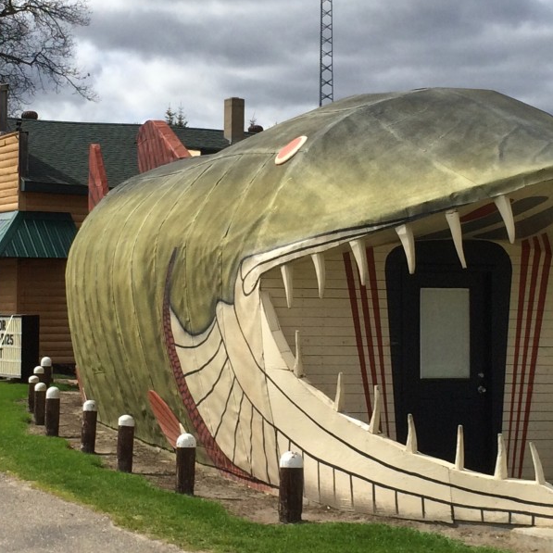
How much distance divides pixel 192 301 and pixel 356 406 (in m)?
1.90

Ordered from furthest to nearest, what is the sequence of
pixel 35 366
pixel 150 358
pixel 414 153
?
pixel 35 366
pixel 150 358
pixel 414 153

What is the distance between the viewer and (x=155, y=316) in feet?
35.8

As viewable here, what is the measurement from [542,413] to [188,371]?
3314 millimetres

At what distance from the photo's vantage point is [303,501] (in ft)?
28.3

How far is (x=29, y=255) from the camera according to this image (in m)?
20.2

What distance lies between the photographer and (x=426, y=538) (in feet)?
24.5

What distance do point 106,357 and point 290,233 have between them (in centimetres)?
489

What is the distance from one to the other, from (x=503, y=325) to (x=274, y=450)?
2.44m

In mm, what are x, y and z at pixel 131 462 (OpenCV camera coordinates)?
(-1402, 1792, 10257)

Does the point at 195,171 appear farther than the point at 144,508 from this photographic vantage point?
Yes

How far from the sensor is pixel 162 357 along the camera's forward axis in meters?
10.8

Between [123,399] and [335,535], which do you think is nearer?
[335,535]

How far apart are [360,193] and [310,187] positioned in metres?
0.57

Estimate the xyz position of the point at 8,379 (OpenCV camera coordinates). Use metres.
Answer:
(-4.94, 1.90, 19.53)

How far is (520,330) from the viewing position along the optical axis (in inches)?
385

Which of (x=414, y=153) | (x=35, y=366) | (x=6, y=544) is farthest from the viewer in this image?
(x=35, y=366)

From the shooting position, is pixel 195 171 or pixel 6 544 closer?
pixel 6 544

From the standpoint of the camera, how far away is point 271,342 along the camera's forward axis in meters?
8.70

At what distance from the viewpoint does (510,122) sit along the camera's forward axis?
870 cm

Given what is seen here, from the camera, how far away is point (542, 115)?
9492mm

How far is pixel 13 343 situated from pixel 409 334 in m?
11.5

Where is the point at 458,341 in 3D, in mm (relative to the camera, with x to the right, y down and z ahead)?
(1643, 582, 9659)
